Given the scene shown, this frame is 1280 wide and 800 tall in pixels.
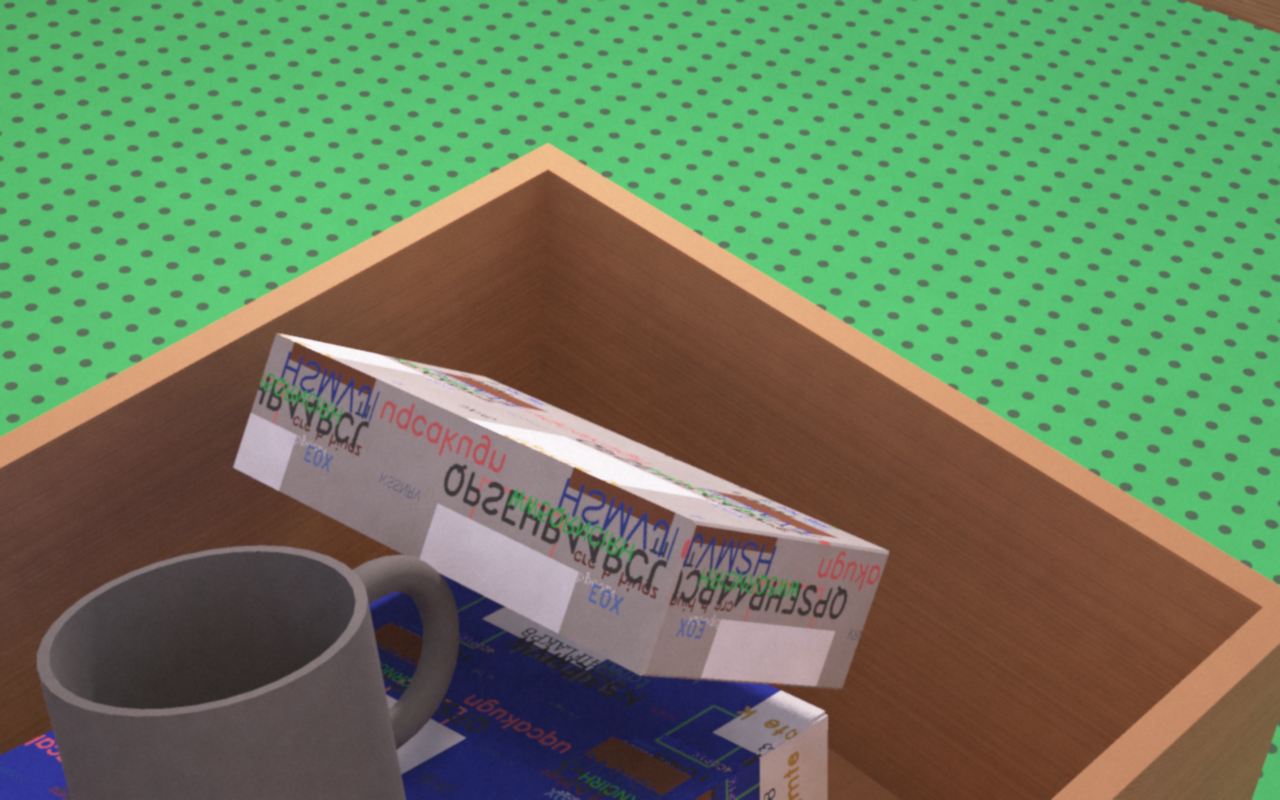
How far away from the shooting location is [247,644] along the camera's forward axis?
650mm

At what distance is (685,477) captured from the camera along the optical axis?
69.0 cm

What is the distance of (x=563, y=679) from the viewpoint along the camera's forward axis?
0.727 meters

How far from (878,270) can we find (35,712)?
1.483ft

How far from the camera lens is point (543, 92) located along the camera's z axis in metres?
1.158

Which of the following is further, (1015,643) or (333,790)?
(1015,643)

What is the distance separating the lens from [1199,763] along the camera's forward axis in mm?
669

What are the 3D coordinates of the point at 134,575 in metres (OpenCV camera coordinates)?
(-0.130, 0.045, 0.633)

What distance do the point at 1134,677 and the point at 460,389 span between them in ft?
0.709

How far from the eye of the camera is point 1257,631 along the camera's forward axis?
67.2 centimetres

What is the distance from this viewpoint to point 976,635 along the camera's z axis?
0.771 m

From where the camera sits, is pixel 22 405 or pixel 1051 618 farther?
pixel 22 405

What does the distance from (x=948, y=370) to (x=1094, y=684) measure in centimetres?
29.4

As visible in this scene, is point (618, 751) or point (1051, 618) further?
point (1051, 618)

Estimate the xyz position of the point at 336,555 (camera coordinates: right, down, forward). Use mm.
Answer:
(-103, 53, 836)

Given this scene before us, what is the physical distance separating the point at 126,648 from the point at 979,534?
0.262m

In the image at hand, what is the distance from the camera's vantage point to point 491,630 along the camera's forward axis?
2.473ft
